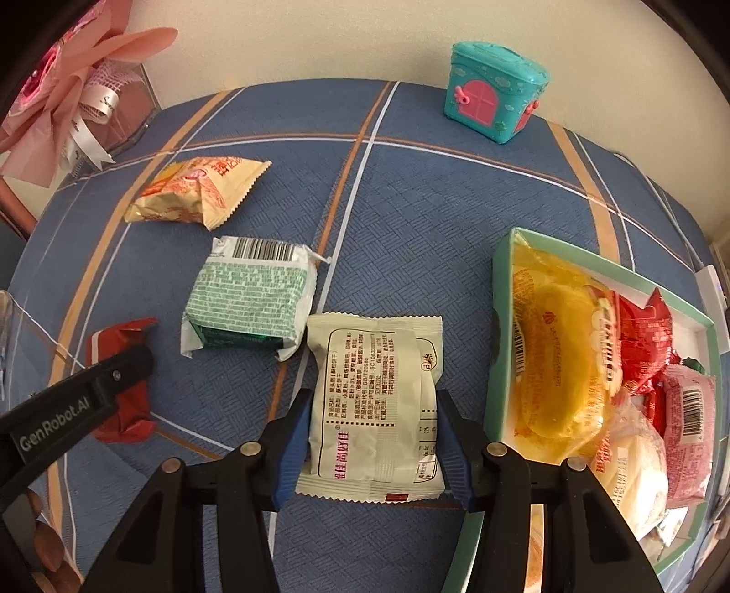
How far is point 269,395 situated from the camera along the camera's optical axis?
5.07 inches

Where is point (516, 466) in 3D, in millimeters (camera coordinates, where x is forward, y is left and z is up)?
(65, -42, -42)

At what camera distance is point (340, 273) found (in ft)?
0.489

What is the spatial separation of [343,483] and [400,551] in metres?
0.055

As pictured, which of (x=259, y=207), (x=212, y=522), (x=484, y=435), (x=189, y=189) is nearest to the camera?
(x=484, y=435)

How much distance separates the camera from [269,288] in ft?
0.394

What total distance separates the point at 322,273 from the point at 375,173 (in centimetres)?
8.4

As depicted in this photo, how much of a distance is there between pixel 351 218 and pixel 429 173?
69 mm

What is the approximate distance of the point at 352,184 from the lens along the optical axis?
169mm

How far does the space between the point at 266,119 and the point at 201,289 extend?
200 millimetres

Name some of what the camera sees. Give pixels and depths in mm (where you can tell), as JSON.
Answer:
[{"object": "green-and-white packet", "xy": [251, 300], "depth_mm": 118}, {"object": "teal toy house", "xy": [494, 91]}, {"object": "mint-edged box", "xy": [502, 292], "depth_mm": 126}, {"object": "cream snack packet", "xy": [374, 402], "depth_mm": 106}, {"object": "yellow packet", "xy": [556, 351], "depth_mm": 94}]

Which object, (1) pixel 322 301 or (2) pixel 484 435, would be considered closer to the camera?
(2) pixel 484 435

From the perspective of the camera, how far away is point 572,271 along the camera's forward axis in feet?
0.313

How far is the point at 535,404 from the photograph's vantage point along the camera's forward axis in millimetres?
98

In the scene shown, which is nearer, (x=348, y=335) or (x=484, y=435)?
(x=484, y=435)

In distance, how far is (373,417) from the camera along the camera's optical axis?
103 mm

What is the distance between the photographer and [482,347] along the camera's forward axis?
136mm

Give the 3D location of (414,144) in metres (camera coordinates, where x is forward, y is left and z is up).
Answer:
(0.186, -0.035, 0.139)
